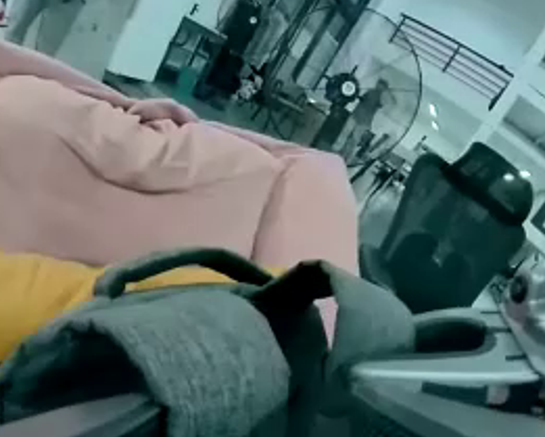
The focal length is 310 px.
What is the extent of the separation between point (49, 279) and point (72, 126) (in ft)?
0.49

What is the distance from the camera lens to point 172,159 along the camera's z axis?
1.125 feet

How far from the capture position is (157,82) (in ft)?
10.61

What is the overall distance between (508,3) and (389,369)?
26.320ft

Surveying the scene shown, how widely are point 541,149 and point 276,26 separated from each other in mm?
3959

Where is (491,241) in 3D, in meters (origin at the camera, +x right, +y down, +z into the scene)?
(0.800, 0.078, 1.014)

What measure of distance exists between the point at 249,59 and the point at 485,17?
5.24 metres

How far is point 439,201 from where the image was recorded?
101.6cm

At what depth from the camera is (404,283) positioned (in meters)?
1.08

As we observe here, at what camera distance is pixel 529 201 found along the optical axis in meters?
0.93

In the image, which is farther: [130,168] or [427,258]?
[427,258]

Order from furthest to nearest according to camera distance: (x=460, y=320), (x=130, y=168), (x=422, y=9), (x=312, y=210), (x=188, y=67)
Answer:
(x=422, y=9)
(x=188, y=67)
(x=312, y=210)
(x=130, y=168)
(x=460, y=320)

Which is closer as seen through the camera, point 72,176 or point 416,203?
point 72,176

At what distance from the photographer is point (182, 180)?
35.5 cm

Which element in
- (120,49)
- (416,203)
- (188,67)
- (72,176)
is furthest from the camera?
(188,67)

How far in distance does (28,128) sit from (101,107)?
0.08 metres

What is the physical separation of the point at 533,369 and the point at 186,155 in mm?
366

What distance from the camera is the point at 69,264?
10.30 inches

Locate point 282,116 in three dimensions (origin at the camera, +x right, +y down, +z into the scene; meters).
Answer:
(0.160, -1.573, 4.712)

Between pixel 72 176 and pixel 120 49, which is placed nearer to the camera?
pixel 72 176

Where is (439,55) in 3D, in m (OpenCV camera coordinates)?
(3.493, -3.450, 5.794)

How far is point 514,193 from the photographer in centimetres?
95.2

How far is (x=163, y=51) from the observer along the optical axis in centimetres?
293.5
